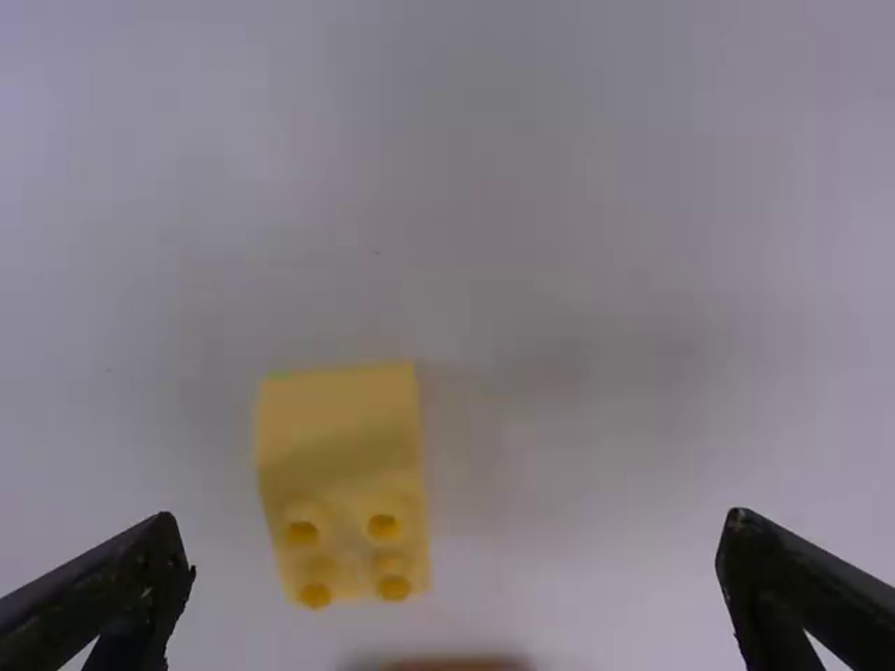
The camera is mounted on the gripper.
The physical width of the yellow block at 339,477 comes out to 0.030 m.
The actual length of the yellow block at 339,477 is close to 0.048 m.
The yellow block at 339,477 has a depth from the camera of 0.098 m.
